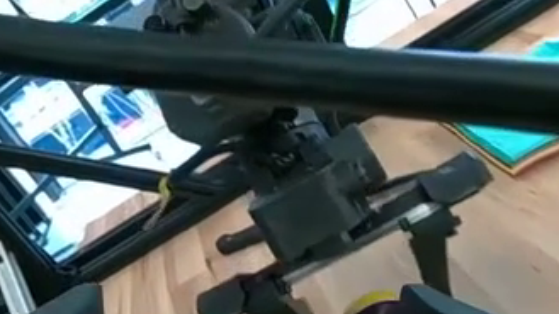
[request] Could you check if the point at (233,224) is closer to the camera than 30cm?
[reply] Nope.
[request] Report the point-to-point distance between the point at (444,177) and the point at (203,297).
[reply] 15.2cm.
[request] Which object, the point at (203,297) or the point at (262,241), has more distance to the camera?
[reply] The point at (262,241).
